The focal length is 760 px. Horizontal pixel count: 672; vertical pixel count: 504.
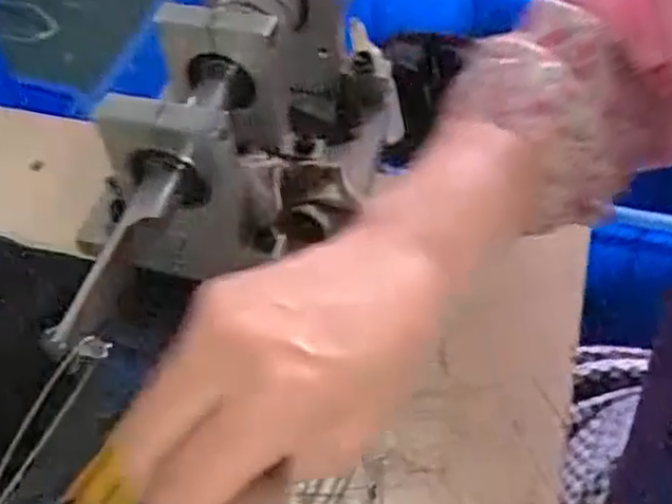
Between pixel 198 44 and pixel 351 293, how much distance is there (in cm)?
18.7

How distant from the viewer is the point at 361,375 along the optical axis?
236 mm

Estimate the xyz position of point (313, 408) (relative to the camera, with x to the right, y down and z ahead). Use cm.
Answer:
(-0.7, 4.7, 23.0)

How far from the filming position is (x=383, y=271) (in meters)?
0.262

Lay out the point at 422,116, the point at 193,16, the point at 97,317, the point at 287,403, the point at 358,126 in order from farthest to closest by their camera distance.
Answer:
the point at 422,116 > the point at 358,126 > the point at 193,16 > the point at 97,317 > the point at 287,403

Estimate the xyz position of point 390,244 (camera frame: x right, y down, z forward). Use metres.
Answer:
(0.019, -0.003, 0.273)

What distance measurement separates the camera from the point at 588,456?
0.443 m

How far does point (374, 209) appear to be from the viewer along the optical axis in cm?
28.7

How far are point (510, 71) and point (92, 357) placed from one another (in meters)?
0.212

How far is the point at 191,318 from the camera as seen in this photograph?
0.860ft

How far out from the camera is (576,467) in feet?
1.449

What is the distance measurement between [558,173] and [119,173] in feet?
0.654

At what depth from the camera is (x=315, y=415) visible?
0.758 feet

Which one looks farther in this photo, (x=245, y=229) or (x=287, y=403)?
(x=245, y=229)

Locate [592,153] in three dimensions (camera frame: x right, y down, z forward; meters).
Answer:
(0.106, -0.041, 0.319)

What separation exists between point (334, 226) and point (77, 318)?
0.158m

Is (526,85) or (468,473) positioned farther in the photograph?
(468,473)

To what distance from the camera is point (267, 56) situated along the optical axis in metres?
0.384

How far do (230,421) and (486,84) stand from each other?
7.55 inches

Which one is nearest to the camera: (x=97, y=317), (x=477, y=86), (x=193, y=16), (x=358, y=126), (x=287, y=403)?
(x=287, y=403)

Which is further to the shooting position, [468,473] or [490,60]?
[468,473]

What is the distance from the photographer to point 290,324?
0.240 metres

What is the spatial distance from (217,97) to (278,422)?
224 millimetres
